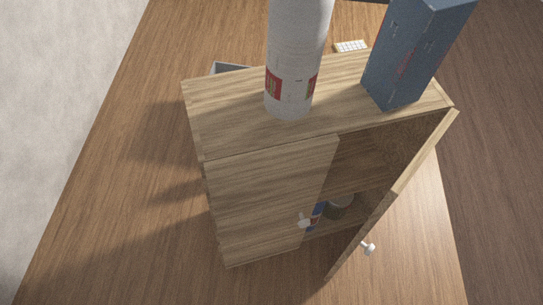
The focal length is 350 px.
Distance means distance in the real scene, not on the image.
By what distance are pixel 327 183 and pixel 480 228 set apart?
5.324ft

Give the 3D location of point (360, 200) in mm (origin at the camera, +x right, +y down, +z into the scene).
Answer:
(251, 136, 987)

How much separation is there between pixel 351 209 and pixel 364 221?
5.1 cm

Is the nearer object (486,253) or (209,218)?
(209,218)

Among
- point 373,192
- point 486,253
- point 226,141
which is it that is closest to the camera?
point 226,141

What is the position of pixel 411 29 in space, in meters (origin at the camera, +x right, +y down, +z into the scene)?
(0.178, -0.156, 0.445)

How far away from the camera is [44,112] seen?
2.957 ft

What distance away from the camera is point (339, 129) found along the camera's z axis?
1.760 ft

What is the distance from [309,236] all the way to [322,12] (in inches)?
27.58

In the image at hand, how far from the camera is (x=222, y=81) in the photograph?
1.892 ft

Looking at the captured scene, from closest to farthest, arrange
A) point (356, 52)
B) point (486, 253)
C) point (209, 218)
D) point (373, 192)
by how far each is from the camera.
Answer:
1. point (356, 52)
2. point (373, 192)
3. point (209, 218)
4. point (486, 253)

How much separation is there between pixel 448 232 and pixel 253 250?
1.887ft

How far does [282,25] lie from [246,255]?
62.2 centimetres

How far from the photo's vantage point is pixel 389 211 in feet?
3.397

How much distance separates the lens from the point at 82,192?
3.330 feet

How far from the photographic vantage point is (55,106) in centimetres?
94.4

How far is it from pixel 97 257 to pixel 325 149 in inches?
28.22

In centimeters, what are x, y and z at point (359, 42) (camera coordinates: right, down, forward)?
(35.5, -44.5, 142.1)

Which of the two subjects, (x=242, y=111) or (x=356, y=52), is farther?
(x=356, y=52)

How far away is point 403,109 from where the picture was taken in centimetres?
56.6

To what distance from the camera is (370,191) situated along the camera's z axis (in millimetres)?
917

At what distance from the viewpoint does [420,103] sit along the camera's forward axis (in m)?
0.575

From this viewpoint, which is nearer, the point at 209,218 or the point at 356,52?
the point at 356,52
